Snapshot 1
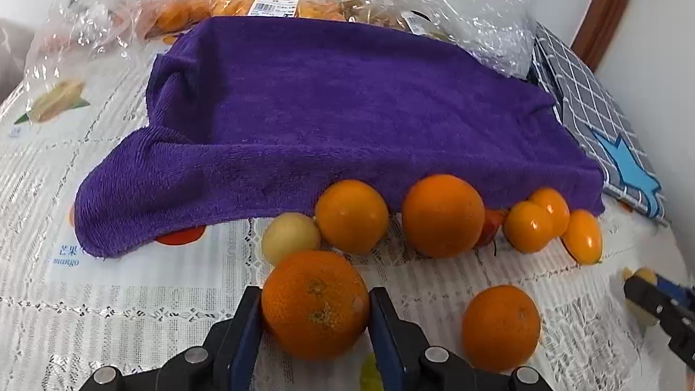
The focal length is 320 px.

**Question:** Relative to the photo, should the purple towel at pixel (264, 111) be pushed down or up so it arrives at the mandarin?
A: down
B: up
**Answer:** A

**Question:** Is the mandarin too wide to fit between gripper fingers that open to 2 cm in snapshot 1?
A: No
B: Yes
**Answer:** B

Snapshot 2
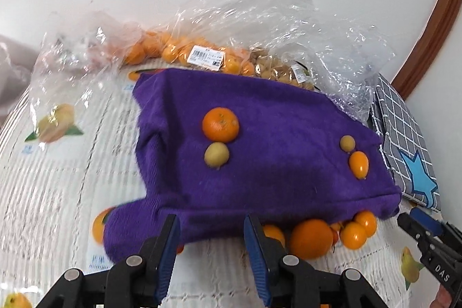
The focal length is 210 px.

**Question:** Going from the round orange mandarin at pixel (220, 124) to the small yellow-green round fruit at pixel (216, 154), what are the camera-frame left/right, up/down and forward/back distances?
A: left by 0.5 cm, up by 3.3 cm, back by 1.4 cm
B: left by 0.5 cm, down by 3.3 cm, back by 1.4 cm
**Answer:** B

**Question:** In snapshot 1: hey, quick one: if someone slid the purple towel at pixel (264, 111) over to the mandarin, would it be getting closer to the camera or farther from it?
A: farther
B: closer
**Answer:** B

